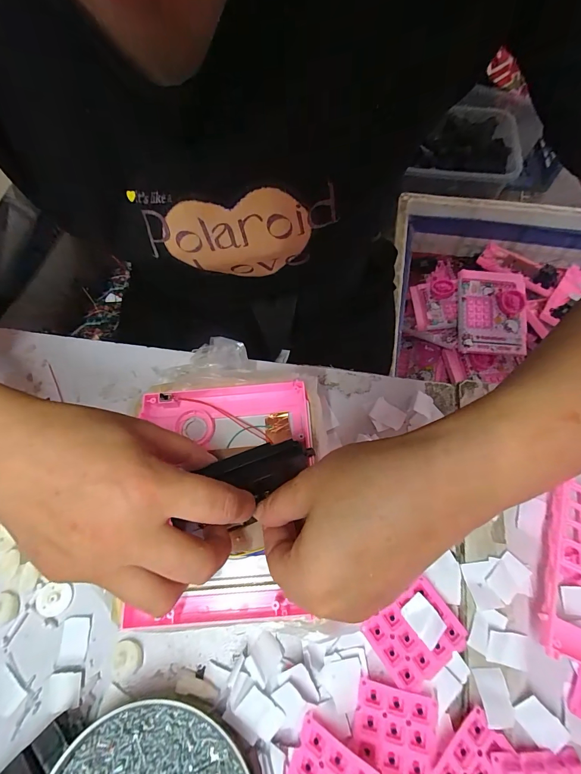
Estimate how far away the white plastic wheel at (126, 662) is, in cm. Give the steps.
Endpoints: (127, 638), (127, 678)
True span ≈ 2.9 cm
Apparent span = 678 - 638 = 40 px
Focal length ≈ 340 px
Depth = focal length · true span / apparent span = 340 · 2.9 / 40 = 24.6 cm
